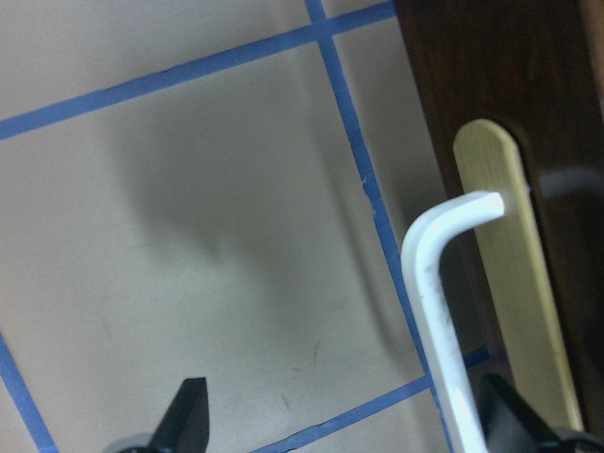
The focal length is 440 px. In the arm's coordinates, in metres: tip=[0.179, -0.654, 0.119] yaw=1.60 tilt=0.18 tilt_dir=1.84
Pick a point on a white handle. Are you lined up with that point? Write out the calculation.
White handle: at (433, 302)
Spot straight below the gripper: (292, 305)
Error right in the picture ≈ 0.035 m
Error up in the picture ≈ 0.030 m
Picture right, in the arm's axes = (cos(yaw), sin(yaw)) = (cos(1.60), sin(1.60)) = (-0.029, 1.000)
Picture up, in the arm's axes = (-sin(yaw), cos(yaw)) = (-1.000, -0.029)
Move = error right × picture right + error up × picture up = 0.035 × (-0.029, 1.000) + 0.030 × (-1.000, -0.029) = (-0.031, 0.034) m
Goal = tip + move = (0.179, -0.654) + (-0.031, 0.034) = (0.148, -0.620) m
Distance to move = √((-0.031)² + 0.034²) = 0.046 m
Lined up (within 0.02 m)? 0.046 ≥ 0.02, so no
